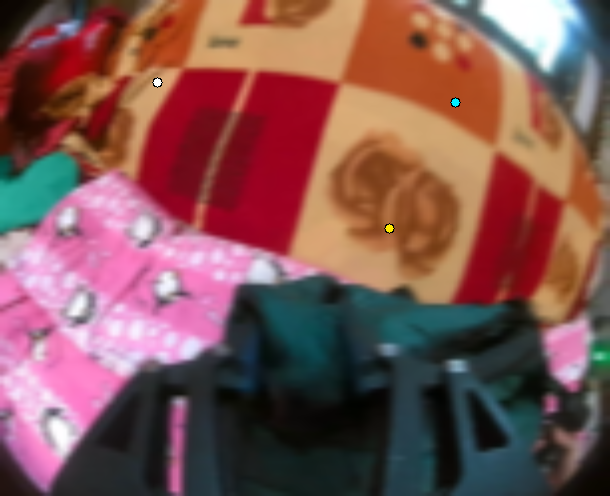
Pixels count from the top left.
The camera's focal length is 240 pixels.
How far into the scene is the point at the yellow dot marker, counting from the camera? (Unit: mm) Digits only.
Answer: 293
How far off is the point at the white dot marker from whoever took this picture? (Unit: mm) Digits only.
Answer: 266
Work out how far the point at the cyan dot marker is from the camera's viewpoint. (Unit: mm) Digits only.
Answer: 234
